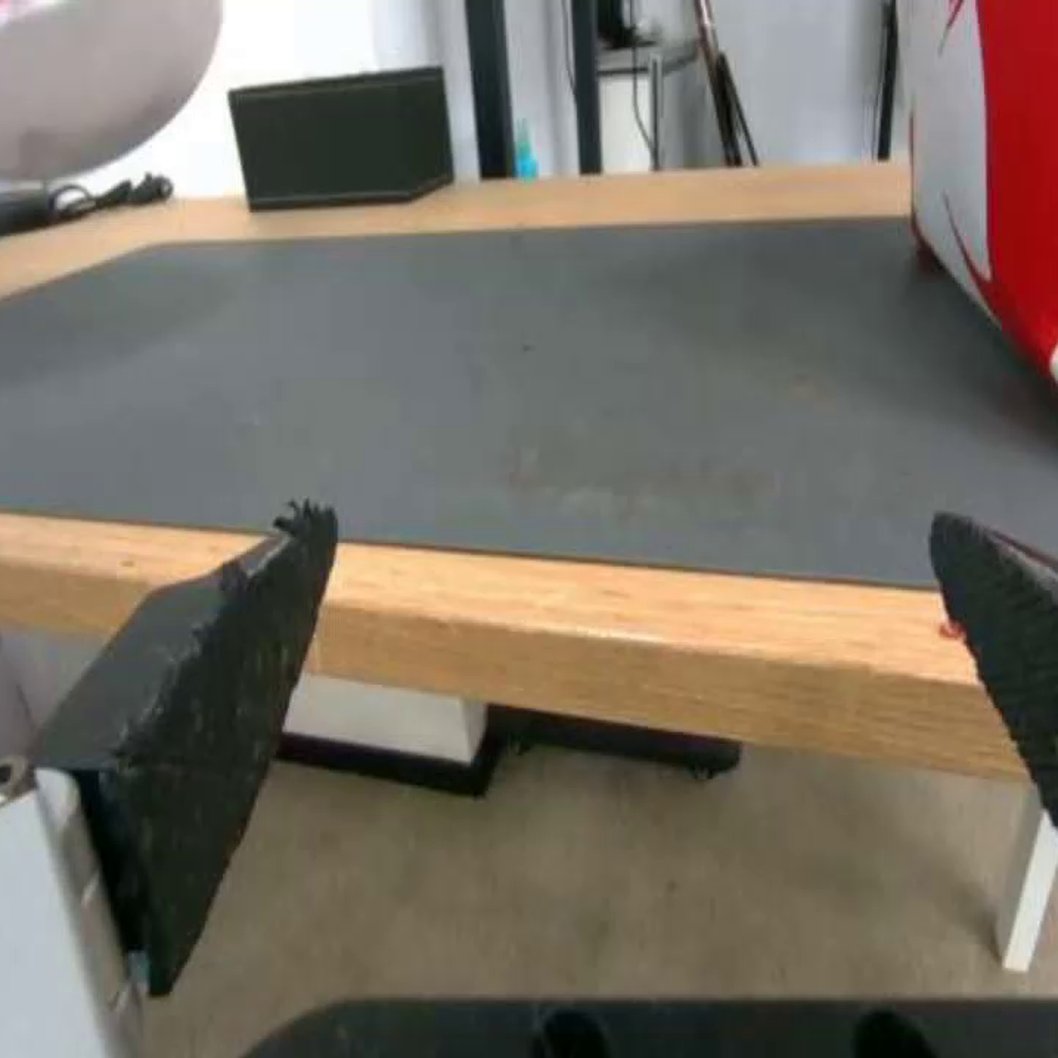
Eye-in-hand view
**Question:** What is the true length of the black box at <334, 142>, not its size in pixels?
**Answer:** 8.8 inches

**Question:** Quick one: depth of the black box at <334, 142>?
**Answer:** 29.4 inches

